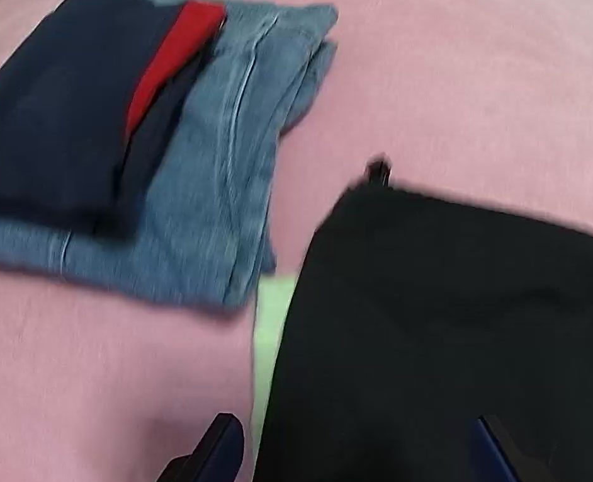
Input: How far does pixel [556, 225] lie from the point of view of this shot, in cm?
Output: ~24.8 cm
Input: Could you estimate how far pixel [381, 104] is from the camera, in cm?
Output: ~32.2 cm
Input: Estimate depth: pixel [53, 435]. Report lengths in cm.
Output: ~22.1 cm
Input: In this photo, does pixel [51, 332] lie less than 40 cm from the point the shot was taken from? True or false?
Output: true
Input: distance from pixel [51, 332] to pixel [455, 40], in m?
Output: ~0.471 m
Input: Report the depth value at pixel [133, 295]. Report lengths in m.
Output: ~0.243 m
